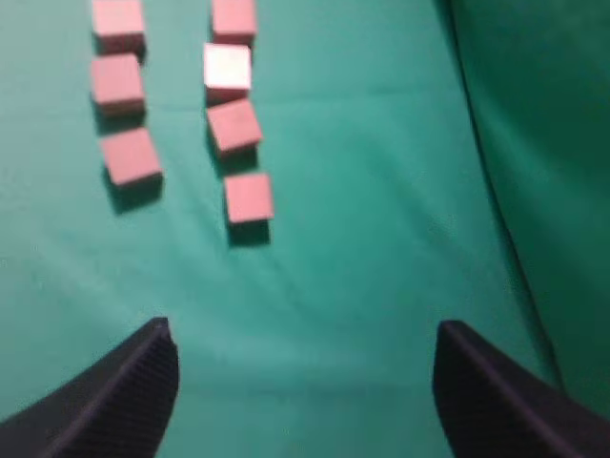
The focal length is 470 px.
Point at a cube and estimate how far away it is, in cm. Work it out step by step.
Location: (132, 156)
Opposite edges: (105, 165), (156, 150)
Apparent size = √((156 − 105)² + (165 − 150)²) = 53 px
Physical size ≈ 3.3 cm
Depth = focal length × physical size / apparent size = 470 × 3.3 / 53 = 29.3 cm
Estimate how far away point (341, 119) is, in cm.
36.7
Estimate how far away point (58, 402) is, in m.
0.08
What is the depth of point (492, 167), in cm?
38.2
